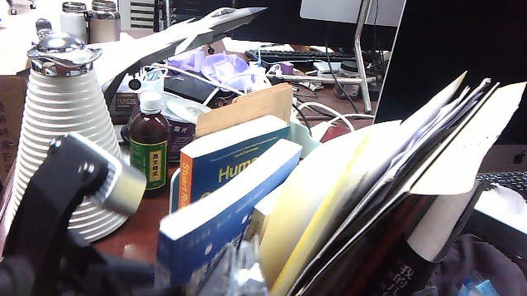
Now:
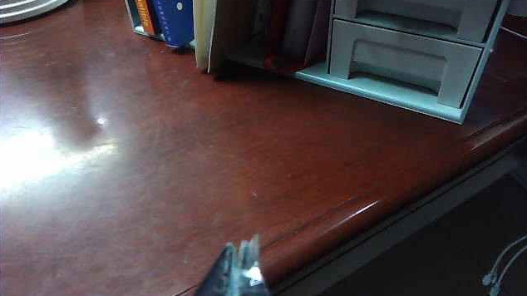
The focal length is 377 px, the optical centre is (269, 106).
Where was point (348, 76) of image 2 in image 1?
out of view
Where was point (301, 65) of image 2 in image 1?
out of view
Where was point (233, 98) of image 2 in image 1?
out of view
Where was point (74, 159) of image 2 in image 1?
out of view
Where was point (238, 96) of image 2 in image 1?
out of view
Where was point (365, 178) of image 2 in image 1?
out of view
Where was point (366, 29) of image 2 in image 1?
out of view
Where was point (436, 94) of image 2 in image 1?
out of view
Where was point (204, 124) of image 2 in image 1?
out of view
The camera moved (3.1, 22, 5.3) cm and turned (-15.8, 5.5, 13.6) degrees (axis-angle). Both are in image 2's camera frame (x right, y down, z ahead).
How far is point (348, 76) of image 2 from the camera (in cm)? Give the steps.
In image 1: out of view, so can't triangulate
Estimated depth ~ 35.7 cm
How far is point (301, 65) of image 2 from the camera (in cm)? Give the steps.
In image 1: out of view, so can't triangulate
Estimated depth ~ 37.7 cm
